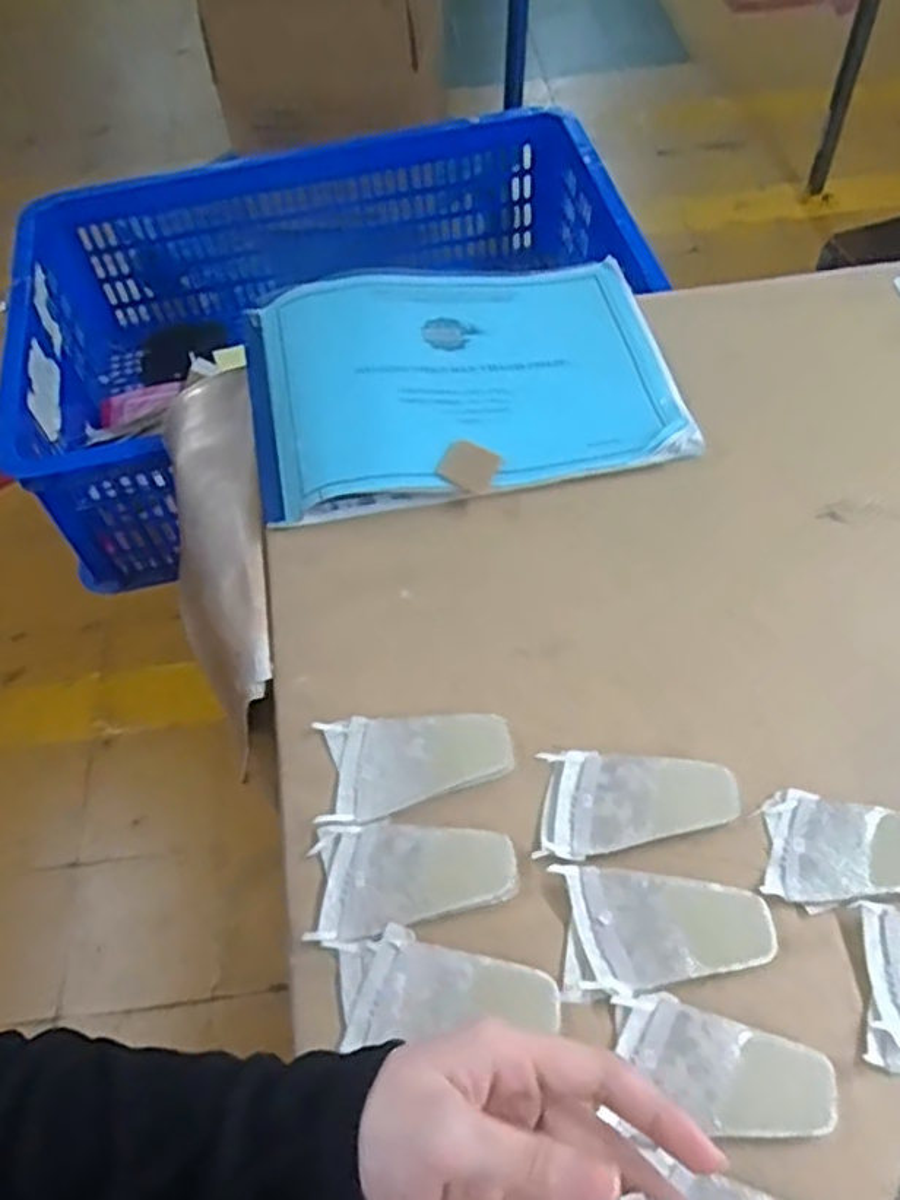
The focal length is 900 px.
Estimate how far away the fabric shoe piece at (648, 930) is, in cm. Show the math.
Endpoints: (572, 929), (778, 946)
True size ≈ 10.0 cm
Size in pixels = sqrt((778 - 572)^2 + (946 - 929)^2) = 207 px
Distance from the camera = focal length * true size / size in pixels = 900 * 10.0 / 207 = 43.5 cm
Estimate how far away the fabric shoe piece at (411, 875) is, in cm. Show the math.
Endpoints: (323, 893), (516, 856)
True size ≈ 10.0 cm
Size in pixels = sqrt((516 - 323)^2 + (893 - 856)^2) = 197 px
Distance from the camera = focal length * true size / size in pixels = 900 * 10.0 / 197 = 45.7 cm
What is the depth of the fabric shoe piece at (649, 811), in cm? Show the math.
Endpoints: (542, 805), (740, 813)
True size ≈ 10.4 cm
Size in pixels = sqrt((740 - 542)^2 + (813 - 805)^2) = 198 px
Distance from the camera = focal length * true size / size in pixels = 900 * 10.4 / 198 = 47.3 cm
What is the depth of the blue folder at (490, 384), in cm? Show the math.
Endpoints: (254, 427), (665, 358)
True size ≈ 29.6 cm
Size in pixels = sqrt((665 - 254)^2 + (427 - 358)^2) = 417 px
Distance from the camera = focal length * true size / size in pixels = 900 * 29.6 / 417 = 63.9 cm
